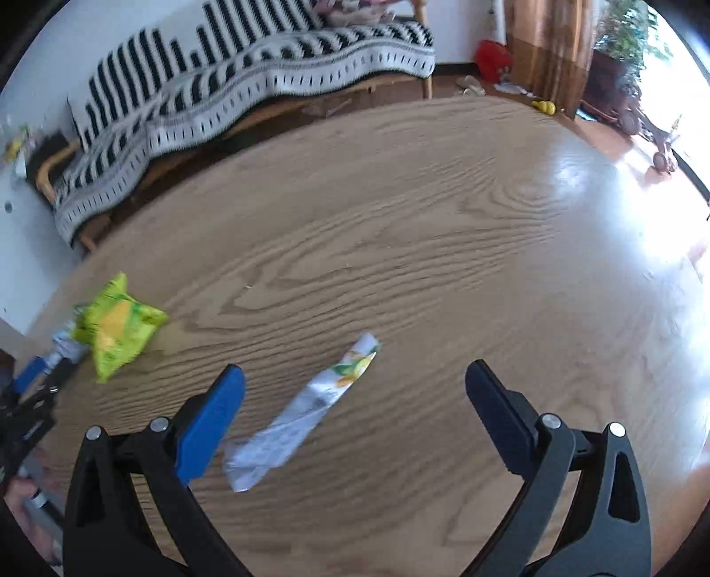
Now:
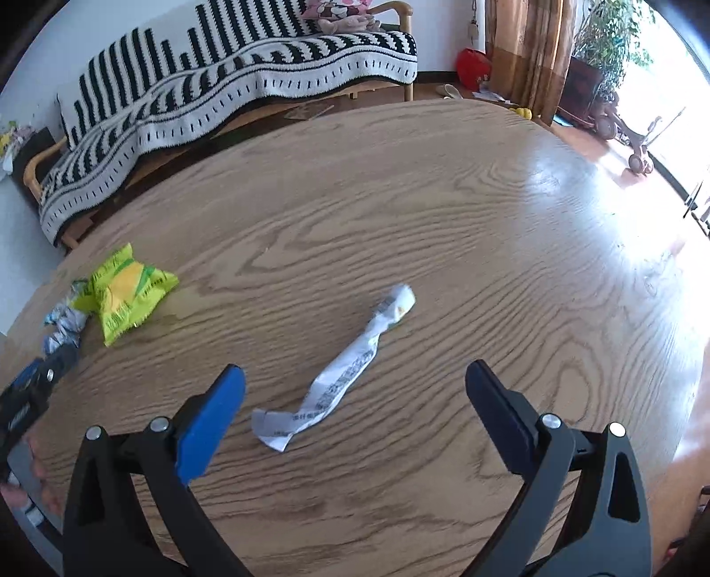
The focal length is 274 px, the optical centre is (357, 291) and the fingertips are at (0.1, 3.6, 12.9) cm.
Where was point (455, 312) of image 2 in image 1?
[447, 373]
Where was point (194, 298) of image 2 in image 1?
[181, 335]
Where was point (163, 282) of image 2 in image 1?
[151, 319]
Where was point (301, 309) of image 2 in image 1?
[281, 358]
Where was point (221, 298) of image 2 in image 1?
[204, 338]
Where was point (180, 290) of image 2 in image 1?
[168, 326]
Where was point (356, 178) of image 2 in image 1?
[354, 199]
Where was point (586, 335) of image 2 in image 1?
[598, 397]
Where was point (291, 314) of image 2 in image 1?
[270, 364]
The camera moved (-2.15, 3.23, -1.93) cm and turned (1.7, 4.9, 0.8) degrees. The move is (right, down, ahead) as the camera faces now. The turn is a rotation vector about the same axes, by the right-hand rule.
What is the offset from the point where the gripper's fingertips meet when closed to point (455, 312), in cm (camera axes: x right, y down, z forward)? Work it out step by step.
Same point in image 1: (447, 373)
Lens distortion: small
Corrected for the turn = (447, 373) rotated by (-1.7, -4.9, -0.8) degrees = (424, 379)
Parallax in y = 379 - 312 = 67 px
Pixels from centre = 379 - 291 = 88 px
Depth = (focal length * move down - pixels from centre * move ahead) / parallax = (274 * 3.23 - 88 * (-1.93)) / 67 = (885.02 - (-169.84)) / 67 = 1054.86 / 67 = 15.7 cm
Right of the camera ≈ 5.9 cm
Down from the camera ≈ 1.3 cm
Offset = (right, down, depth) - fingertips = (5.9, 1.3, 15.7) - (0.1, 3.6, 12.9) = (5.8, -2.3, 2.8) cm
Would closing now pinch that exact spot? no
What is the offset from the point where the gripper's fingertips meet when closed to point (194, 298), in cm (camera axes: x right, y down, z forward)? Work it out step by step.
Same point in image 1: (181, 335)
Lens distortion: too large to triangulate
Depth by eye ≈ 17.0 cm
Right of the camera ≈ -11.6 cm
Down from the camera ≈ 0.5 cm
Offset = (right, down, depth) - fingertips = (-11.6, 0.5, 17.0) - (0.1, 3.6, 12.9) = (-11.7, -3.1, 4.1) cm
Would closing now pinch that exact spot? no
